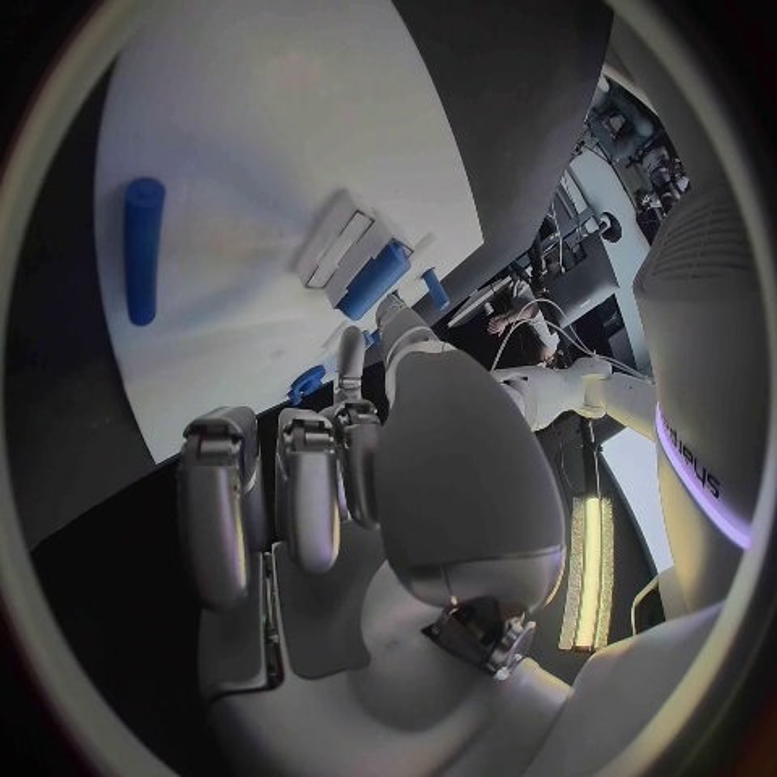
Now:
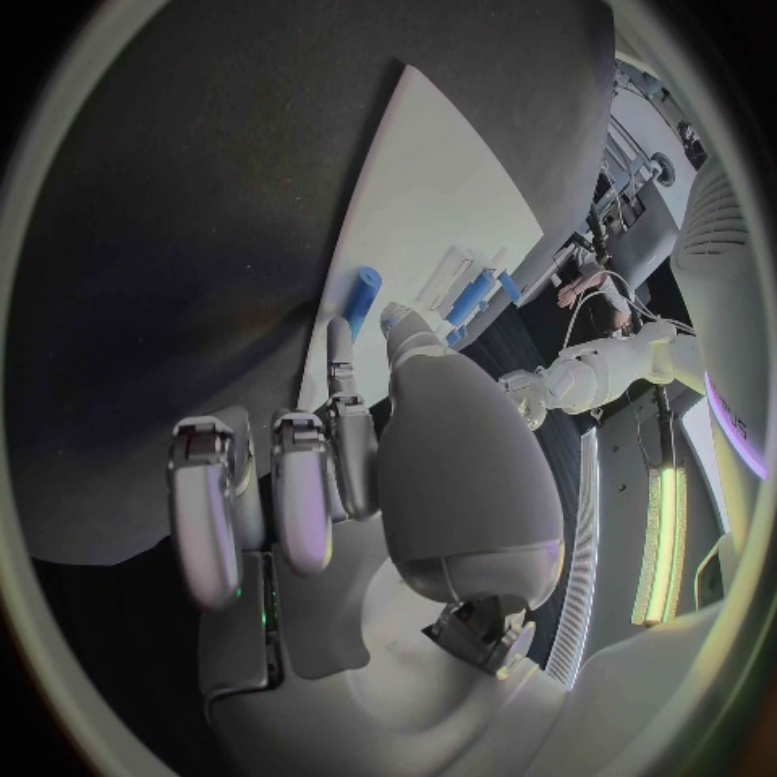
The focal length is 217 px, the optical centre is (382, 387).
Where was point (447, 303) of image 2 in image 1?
[338, 283]
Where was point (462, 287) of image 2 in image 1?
[360, 263]
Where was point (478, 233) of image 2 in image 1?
[390, 188]
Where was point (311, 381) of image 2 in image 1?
[134, 367]
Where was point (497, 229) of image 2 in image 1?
[422, 197]
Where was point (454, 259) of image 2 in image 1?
[343, 212]
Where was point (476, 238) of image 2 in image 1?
[387, 196]
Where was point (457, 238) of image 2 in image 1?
[351, 180]
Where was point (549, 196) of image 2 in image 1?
[497, 190]
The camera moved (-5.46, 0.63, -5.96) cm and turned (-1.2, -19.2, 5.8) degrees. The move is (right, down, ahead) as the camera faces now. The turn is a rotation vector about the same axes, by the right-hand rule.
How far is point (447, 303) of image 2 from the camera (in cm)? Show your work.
In image 1: (338, 283)
Lens distortion: too large to triangulate
Estimated depth ≈ 21.3 cm
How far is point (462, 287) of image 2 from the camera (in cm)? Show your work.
In image 1: (360, 263)
Lens distortion: too large to triangulate
Estimated depth ≈ 19.8 cm
